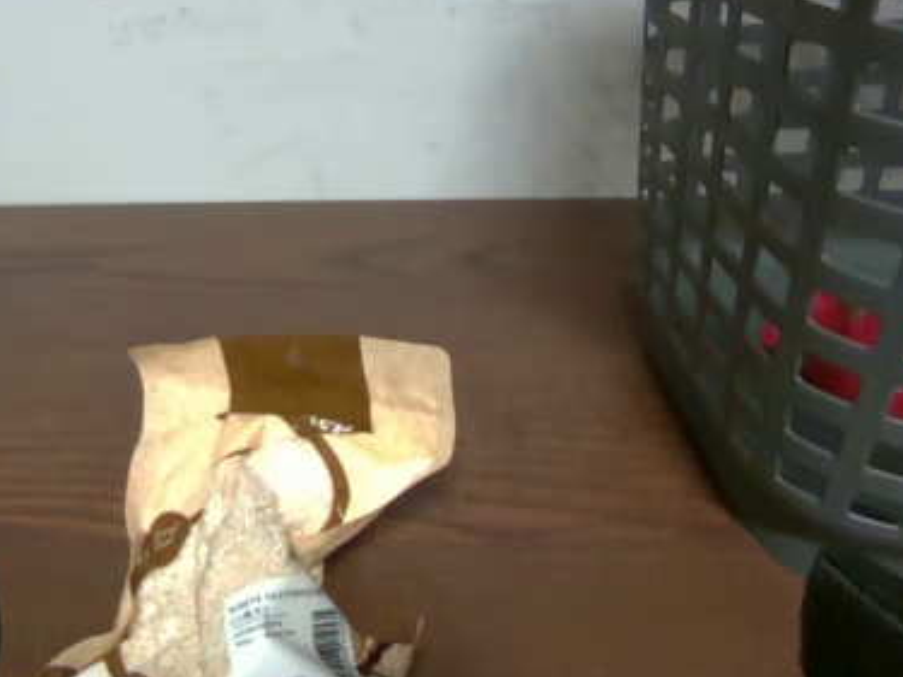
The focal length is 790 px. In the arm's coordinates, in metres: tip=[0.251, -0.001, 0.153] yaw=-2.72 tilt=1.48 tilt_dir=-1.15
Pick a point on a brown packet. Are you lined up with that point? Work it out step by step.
Brown packet: at (297, 430)
Going straight down, the gripper lands: below the image
Offset right in the image ≈ -0.031 m
Offset up in the image ≈ 0.197 m
Image right, in the arm's axes = (cos(yaw), sin(yaw)) = (cos(-2.72), sin(-2.72)) = (-0.912, -0.409)
Image up, in the arm's axes = (-sin(yaw), cos(yaw)) = (0.409, -0.912)
Move = offset right · image right + offset up · image up = -0.031 · (-0.912, -0.409) + 0.197 · (0.409, -0.912) = (0.109, -0.167) m
New position = tip + move = (0.251, -0.001) + (0.109, -0.167) = (0.360, -0.168) m
Distance to move = √(0.109² + (-0.167)²) = 0.199 m
Lined up (within 0.02 m)? 0.199 ≥ 0.02, so no
